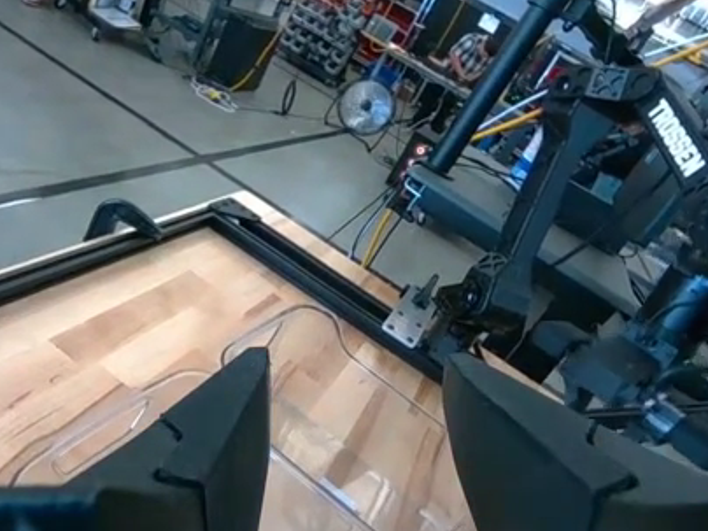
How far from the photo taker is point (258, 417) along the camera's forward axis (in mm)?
86

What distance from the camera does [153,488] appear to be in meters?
0.055

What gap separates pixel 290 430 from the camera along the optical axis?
536 millimetres

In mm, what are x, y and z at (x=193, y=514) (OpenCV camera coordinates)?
(-16, 25, 55)

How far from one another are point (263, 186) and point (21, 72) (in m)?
1.523

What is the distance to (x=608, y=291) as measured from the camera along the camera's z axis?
99.7cm

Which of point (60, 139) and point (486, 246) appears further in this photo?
point (60, 139)

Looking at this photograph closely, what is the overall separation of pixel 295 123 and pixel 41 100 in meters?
2.269

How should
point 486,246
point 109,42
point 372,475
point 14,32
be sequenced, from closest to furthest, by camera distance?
point 372,475, point 486,246, point 14,32, point 109,42

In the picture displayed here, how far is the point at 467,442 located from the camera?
9.5 centimetres

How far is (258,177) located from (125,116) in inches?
34.30

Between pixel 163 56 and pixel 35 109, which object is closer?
pixel 35 109

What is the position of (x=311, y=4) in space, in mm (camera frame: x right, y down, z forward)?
(-377, -2238, 4883)

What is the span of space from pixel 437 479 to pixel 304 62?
4980mm

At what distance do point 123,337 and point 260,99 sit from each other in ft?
15.079

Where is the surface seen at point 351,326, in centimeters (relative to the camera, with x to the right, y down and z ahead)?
(-0.5, 8.2, 76.0)

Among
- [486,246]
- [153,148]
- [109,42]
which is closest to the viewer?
[486,246]

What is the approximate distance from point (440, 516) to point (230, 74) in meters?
4.509

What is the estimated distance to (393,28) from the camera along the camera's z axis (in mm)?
4760

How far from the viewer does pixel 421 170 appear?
1.091 m

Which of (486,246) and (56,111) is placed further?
(56,111)

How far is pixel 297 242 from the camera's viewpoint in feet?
2.817

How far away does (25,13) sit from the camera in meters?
3.935
